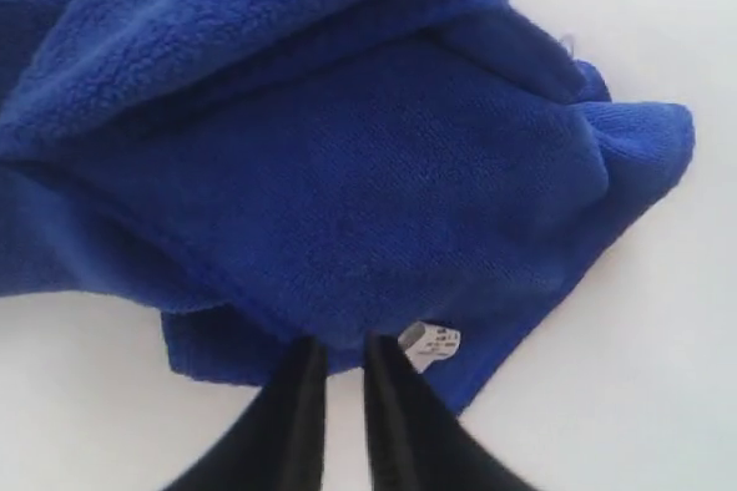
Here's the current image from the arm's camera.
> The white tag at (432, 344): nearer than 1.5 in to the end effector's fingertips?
no
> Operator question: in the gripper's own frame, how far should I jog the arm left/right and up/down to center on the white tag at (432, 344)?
right 1.2 in; down 1.5 in
